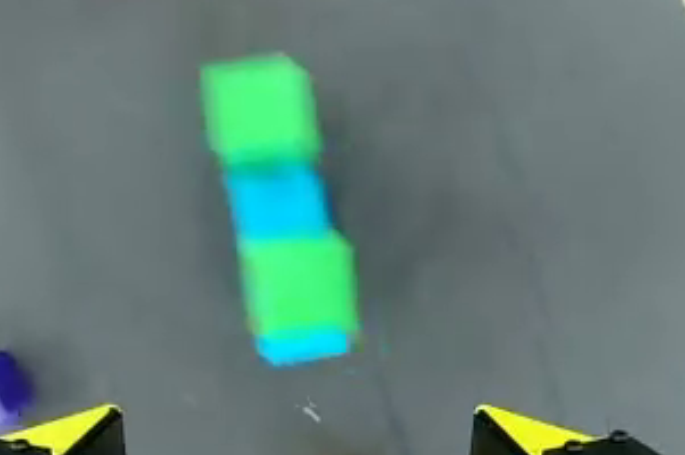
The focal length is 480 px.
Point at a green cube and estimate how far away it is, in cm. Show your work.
Pixel: (296, 278)
Edge pixels: (245, 291), (354, 282)
Size in the image = sqrt((354 - 245)**2 + (291 - 282)**2) = 109 px
Real size ~ 3.3 cm
Depth = focal length * real size / size in the image = 480 * 3.3 / 109 = 14.5 cm
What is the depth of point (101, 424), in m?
0.098
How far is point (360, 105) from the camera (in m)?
0.213
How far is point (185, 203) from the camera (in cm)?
20.3
